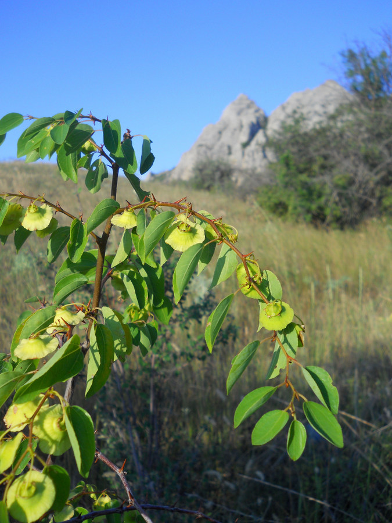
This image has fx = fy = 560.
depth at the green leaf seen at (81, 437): 25.9 centimeters.
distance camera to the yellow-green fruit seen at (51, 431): 27.0 centimeters.
